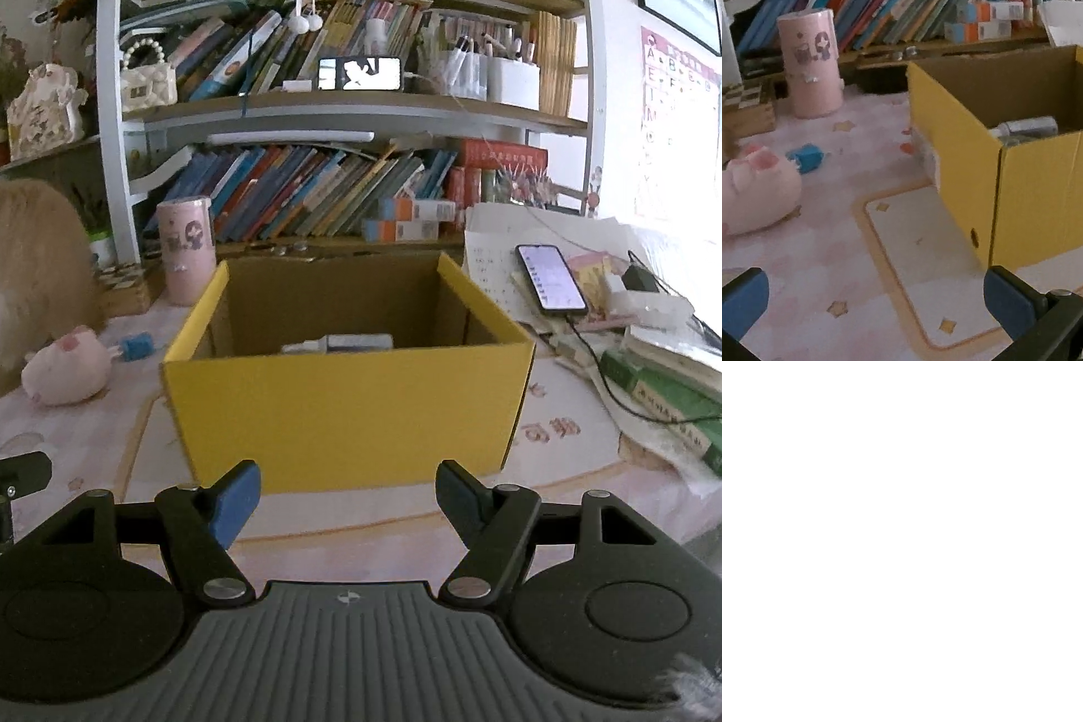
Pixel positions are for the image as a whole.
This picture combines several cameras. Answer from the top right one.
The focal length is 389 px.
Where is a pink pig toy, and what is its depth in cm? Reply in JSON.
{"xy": [744, 192], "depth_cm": 33.5}
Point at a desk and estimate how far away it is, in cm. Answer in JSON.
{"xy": [824, 287], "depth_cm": 30.4}
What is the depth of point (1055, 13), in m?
0.671
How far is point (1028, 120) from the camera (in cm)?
43.8
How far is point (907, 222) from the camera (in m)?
0.361
